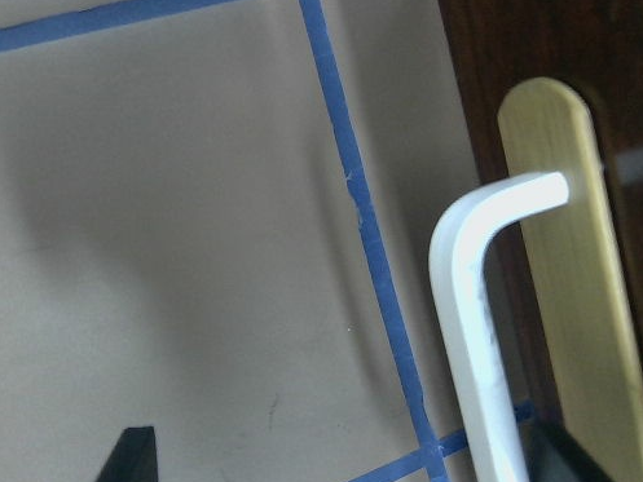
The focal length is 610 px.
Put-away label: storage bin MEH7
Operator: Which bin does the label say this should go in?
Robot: Bin MEH7
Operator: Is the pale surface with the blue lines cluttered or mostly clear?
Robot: The pale surface is mostly clear, with only a few small marks on it.
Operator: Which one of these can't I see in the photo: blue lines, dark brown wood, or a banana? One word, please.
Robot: Banana
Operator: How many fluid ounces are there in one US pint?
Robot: There are 16 US fluid ounces in one US pint.
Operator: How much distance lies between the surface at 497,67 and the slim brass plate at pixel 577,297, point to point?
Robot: 7.7 cm
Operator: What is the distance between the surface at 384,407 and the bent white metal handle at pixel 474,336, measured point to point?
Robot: 17.0 cm
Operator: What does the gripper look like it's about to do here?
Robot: It seems to be reaching for a bent white handle, perhaps to pull it.
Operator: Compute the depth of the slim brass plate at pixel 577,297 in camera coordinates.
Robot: 18.1 cm
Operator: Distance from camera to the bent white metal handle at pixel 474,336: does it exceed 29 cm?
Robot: No
